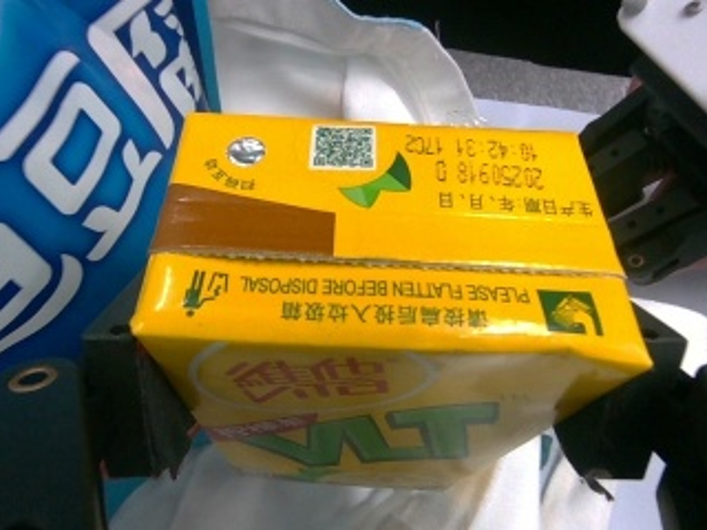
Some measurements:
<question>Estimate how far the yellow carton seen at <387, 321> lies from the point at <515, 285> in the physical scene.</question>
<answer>about 2.0 cm</answer>
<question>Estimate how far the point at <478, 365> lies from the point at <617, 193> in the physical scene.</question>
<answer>about 18.0 cm</answer>
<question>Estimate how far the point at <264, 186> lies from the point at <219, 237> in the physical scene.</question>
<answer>about 1.2 cm</answer>
